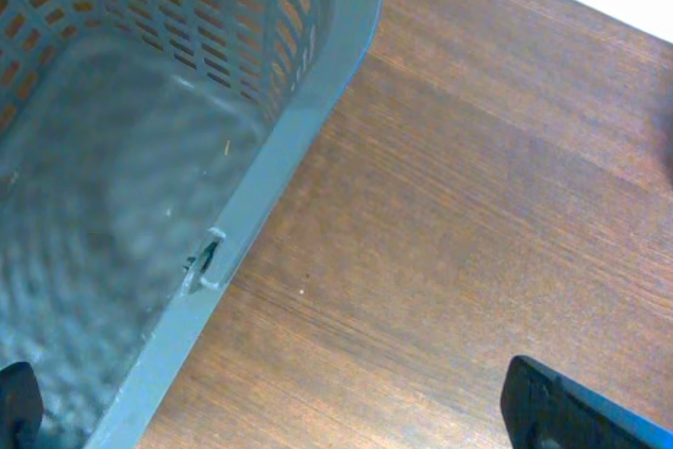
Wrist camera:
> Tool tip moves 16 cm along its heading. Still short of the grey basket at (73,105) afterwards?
Yes
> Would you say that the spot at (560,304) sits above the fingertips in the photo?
Yes.
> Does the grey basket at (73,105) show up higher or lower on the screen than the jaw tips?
In the camera image, the grey basket at (73,105) appears higher than the jaw tips.
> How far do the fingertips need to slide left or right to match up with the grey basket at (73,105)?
Probably 19.6 cm left.
